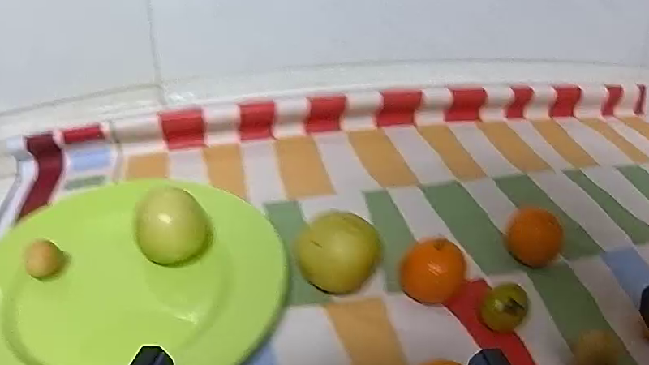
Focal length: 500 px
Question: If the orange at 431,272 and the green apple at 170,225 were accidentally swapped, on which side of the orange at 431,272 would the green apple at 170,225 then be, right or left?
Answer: right

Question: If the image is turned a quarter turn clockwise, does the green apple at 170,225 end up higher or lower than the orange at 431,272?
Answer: higher

